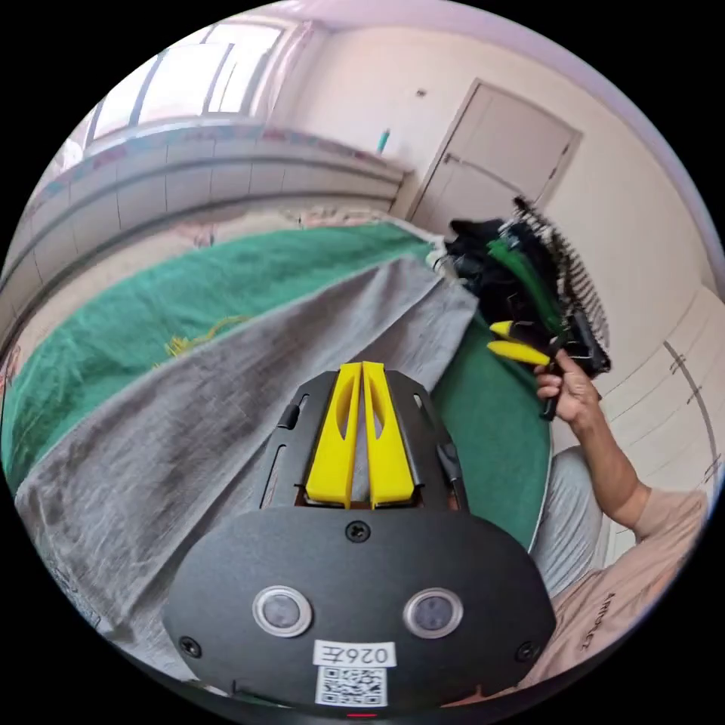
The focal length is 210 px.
Operator: So how far away from us is point <497, 504> in this picture?
Robot: 22.3 cm
Operator: From the camera's point of view, is point <251, 385> or point <365, 301> farther away?
Robot: Point <365, 301>
Operator: Tell which is farther away: point <506, 263> or point <511, 439>.
Robot: Point <506, 263>
Operator: What depth would a depth sensor at the camera report for point <525, 467>?
Robot: 27.0 cm
